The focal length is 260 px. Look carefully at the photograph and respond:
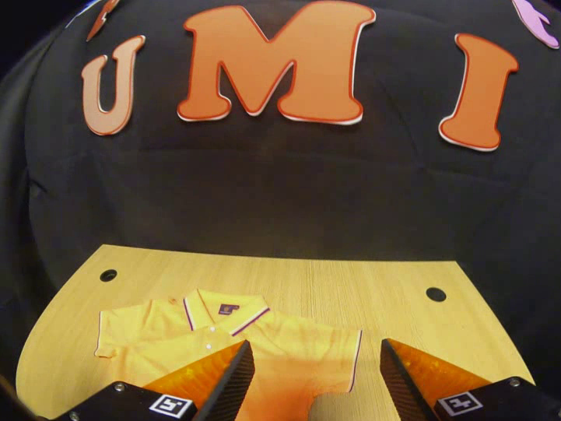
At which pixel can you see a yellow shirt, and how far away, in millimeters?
(217, 331), 396 millimeters

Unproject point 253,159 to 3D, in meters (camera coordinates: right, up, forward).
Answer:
(-0.057, 0.117, 0.497)

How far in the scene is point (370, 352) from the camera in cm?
34.1

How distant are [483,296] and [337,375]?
1.911ft

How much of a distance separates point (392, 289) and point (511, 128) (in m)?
0.521

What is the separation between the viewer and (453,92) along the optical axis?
0.346 m

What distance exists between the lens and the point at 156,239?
0.653 m

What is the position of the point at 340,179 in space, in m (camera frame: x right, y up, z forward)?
(0.121, 0.074, 0.500)

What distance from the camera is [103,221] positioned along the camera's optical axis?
630 millimetres

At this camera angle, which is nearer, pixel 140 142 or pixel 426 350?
pixel 426 350

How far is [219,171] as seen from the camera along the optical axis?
52.1 centimetres

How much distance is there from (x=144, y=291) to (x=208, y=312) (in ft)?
0.613

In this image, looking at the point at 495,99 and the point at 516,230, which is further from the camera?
the point at 516,230

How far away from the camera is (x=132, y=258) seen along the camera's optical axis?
620 millimetres

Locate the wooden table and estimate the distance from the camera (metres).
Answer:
(405, 316), 0.417 metres

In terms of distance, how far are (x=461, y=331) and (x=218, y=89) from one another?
2.365ft

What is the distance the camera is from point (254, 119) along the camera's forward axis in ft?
1.468

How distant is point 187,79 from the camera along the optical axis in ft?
1.335
